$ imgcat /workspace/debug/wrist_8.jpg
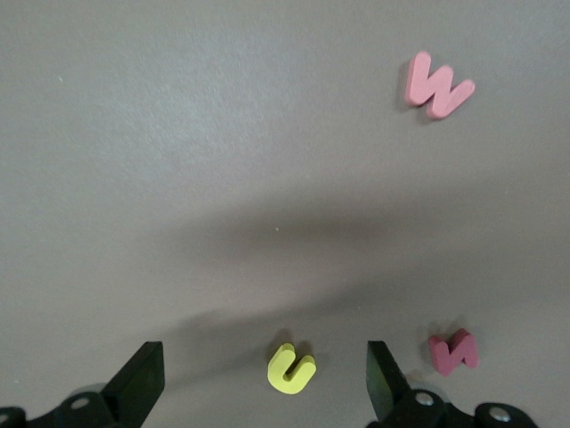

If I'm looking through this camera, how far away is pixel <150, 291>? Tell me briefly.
It's about 19.2 centimetres away.
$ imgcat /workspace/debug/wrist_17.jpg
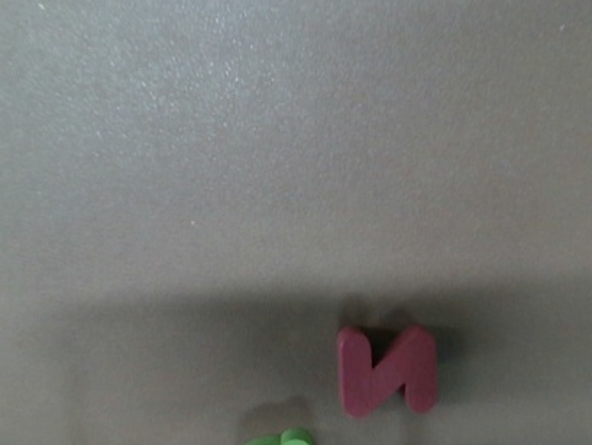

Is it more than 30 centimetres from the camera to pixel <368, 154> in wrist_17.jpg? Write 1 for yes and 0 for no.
0
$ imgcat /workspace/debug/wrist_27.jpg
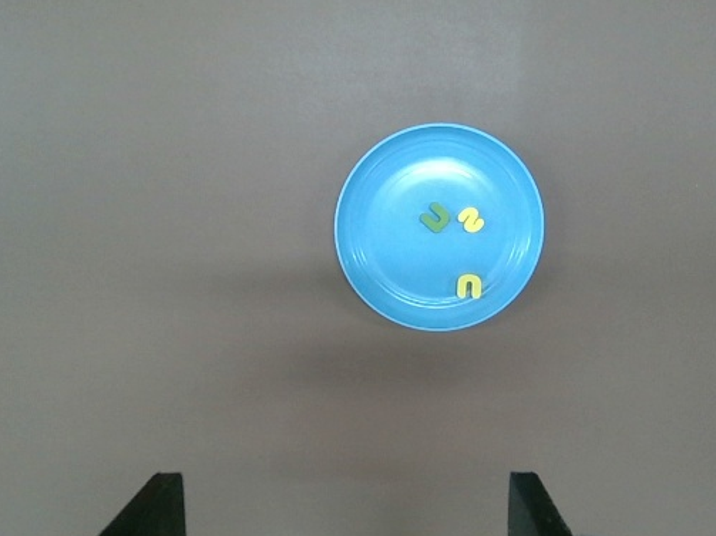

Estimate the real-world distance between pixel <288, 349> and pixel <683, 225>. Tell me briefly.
That's roughly 41.6 centimetres.
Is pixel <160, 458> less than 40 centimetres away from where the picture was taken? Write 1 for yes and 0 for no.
0
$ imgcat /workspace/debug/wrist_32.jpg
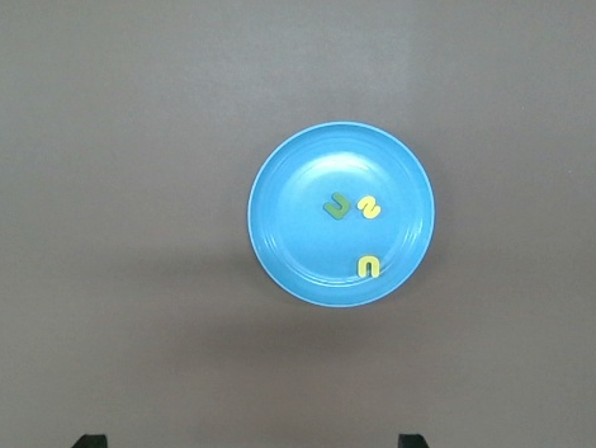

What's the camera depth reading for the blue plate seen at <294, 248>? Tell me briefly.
The blue plate seen at <294, 248> sits about 54.7 centimetres away.
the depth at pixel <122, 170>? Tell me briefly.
53.8 centimetres from the camera.
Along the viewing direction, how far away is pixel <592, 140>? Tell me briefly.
54.1 centimetres, roughly.
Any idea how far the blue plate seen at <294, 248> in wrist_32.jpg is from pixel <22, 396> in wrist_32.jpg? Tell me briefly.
Roughly 38.1 centimetres.
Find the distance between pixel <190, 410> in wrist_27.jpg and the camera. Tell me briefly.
59.7 centimetres.
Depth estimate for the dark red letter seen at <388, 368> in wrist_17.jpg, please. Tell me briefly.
Roughly 14.4 centimetres from the viewpoint.
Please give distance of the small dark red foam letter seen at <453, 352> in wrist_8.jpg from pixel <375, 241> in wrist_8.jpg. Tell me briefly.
That's roughly 8.3 centimetres.
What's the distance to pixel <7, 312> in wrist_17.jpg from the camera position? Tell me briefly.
Looks like 14.7 centimetres.
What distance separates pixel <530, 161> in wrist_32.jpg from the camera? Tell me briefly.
Close to 54.3 centimetres.
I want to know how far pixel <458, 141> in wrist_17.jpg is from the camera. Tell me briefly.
14.9 centimetres from the camera.
